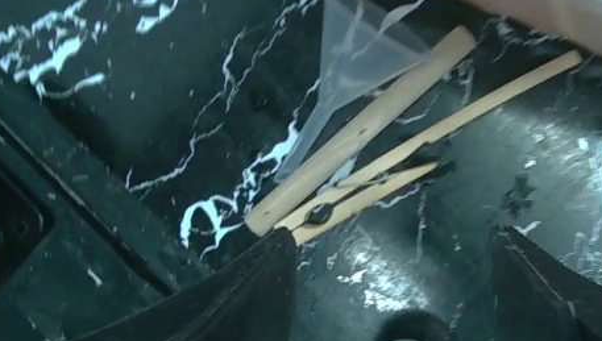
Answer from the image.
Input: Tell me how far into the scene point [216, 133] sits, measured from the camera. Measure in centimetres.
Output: I'd say 32.7 centimetres.
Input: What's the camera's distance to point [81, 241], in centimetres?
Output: 35.3 centimetres, roughly.
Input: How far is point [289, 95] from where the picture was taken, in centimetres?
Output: I'd say 31.6 centimetres.
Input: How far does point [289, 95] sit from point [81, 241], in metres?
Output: About 0.148 metres.
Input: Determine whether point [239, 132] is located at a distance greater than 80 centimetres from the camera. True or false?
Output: False.
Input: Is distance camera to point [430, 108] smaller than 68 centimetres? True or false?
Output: True.
